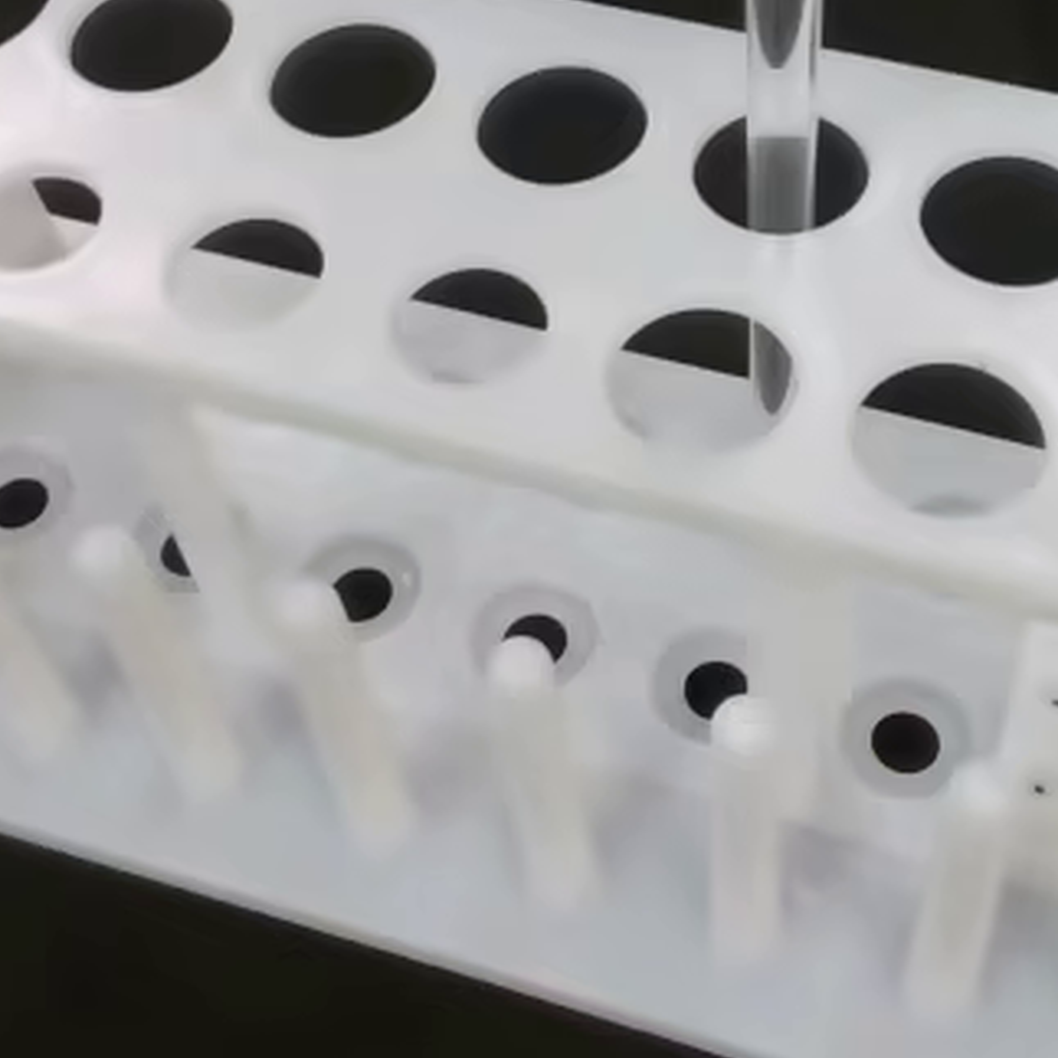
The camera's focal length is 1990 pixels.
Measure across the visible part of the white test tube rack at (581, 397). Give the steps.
True size ≈ 13.1 cm
Opposite edges: (452, 963), (640, 18)
Size in pixels = √((640 − 452)² + (963 − 18)²) = 964 px
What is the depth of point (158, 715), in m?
0.268
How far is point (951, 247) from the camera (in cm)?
34.4
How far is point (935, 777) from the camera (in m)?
0.285
